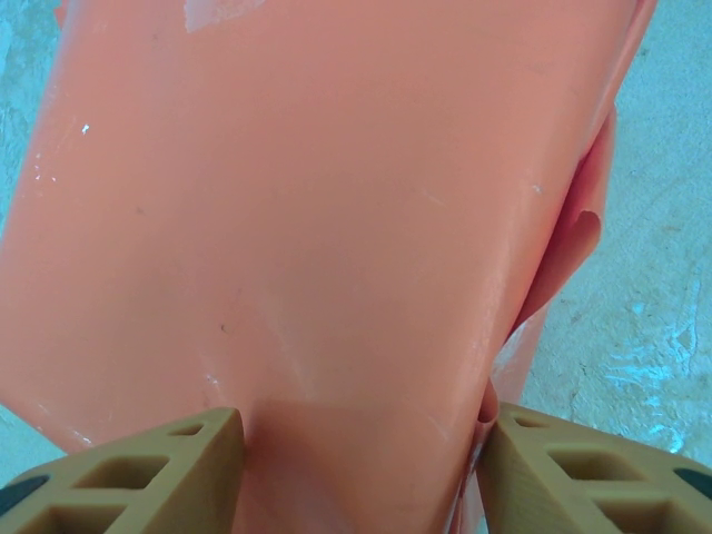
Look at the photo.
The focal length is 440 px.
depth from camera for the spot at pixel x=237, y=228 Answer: Maybe 9.7 cm.
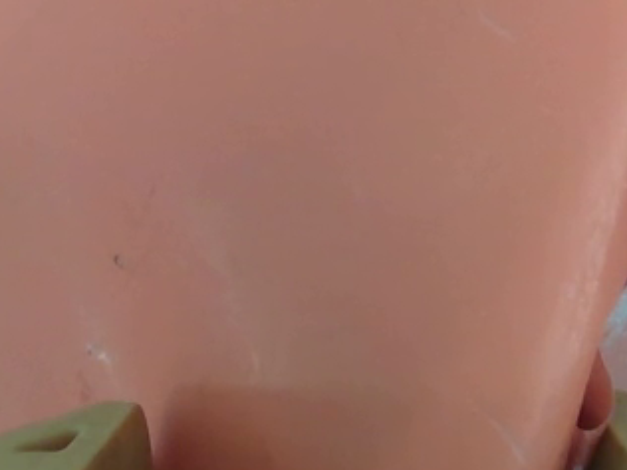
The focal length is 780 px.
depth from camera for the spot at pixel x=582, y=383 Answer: Maybe 7.7 cm.
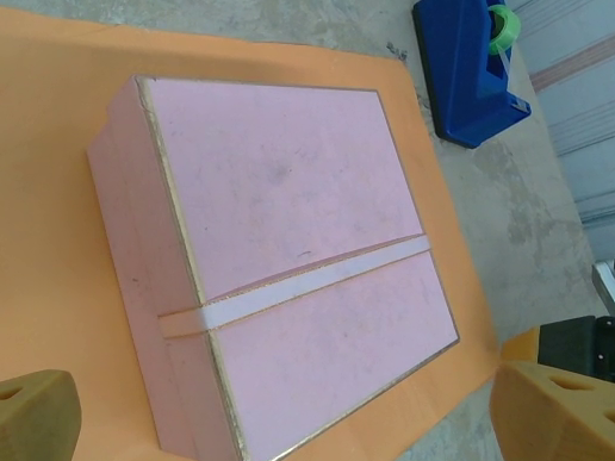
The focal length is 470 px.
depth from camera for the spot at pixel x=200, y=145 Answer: Maybe 17.5 cm.
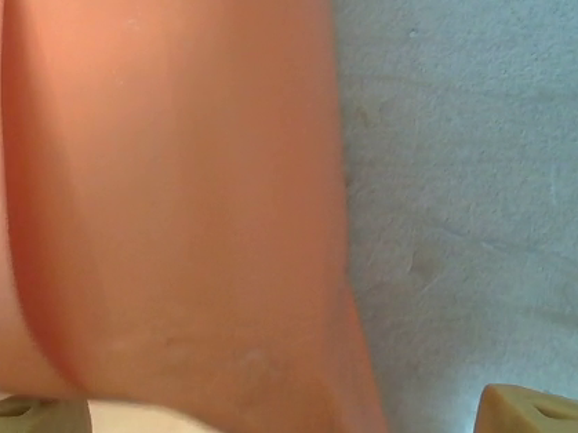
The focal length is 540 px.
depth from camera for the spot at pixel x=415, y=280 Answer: Maybe 12.3 cm.
